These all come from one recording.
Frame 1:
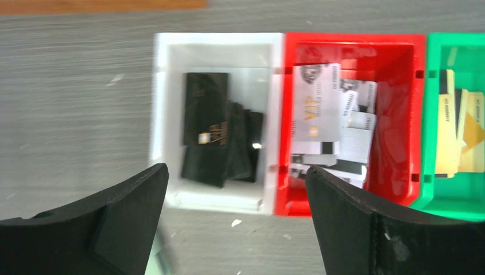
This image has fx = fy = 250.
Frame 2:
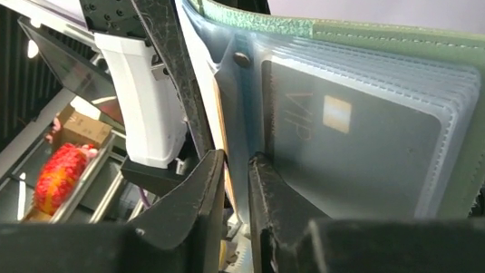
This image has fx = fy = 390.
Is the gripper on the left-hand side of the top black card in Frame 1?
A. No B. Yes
A
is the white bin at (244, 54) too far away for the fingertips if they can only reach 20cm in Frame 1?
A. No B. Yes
A
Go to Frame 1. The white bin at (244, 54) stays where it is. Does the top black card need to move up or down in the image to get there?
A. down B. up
B
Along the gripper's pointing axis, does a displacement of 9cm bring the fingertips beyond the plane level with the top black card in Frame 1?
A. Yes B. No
B
